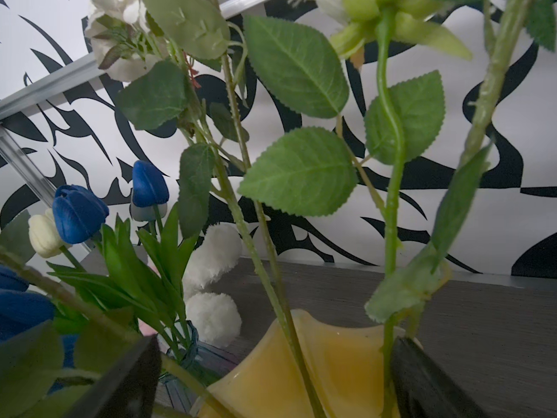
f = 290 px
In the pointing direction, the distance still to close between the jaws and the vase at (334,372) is 5 centimeters.
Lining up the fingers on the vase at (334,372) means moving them 3 centimeters to the right and 9 centimeters down.
